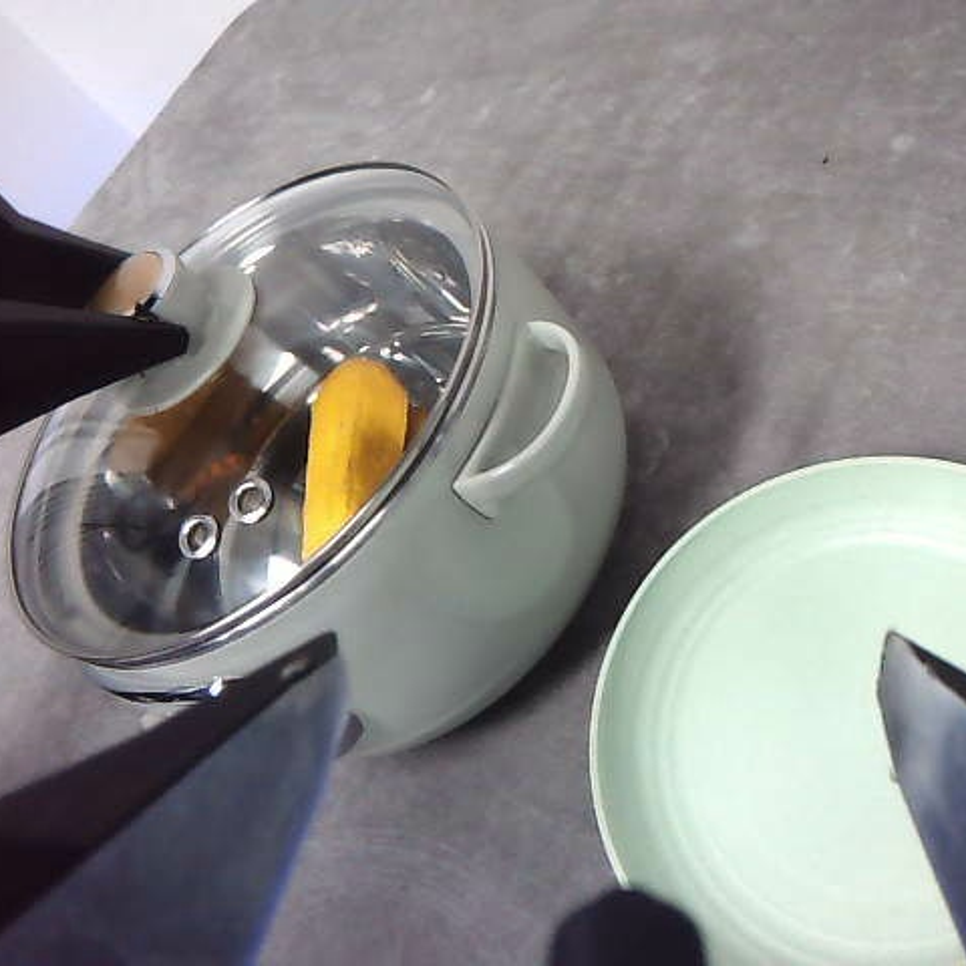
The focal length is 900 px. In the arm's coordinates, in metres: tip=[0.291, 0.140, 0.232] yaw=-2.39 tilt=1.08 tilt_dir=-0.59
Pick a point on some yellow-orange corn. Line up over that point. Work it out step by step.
Yellow-orange corn: pixel (353, 447)
Going straight down, the gripper lands at: (871, 945)
Gap right in the picture ~ -0.181 m
Gap up in the picture ~ 0.199 m
Picture right, in the arm's axes = (cos(yaw), sin(yaw)) = (cos(-2.39), sin(-2.39)) = (-0.731, -0.683)
Picture up, in the arm's axes = (-sin(yaw), cos(yaw)) = (0.683, -0.731)
Move = gap right * picture right + gap up * picture up = -0.181 * (-0.731, -0.683) + 0.199 * (0.683, -0.731) = (0.268, -0.022) m
Goal = tip + move = (0.291, 0.140) + (0.268, -0.022) = (0.559, 0.118) m
Length of the move = sqrt(0.268**2 + (-0.022)**2) = 0.269 m
Lined up before moving (within 0.02 m)? 0.269 >= 0.02, so no
